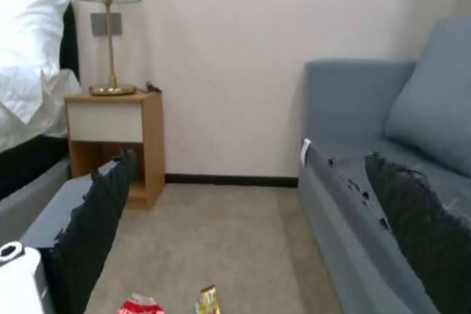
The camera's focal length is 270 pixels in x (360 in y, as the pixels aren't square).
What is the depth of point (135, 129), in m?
1.301
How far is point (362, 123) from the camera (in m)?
1.368
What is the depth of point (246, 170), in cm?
165.0
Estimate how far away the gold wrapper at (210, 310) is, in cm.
84.4
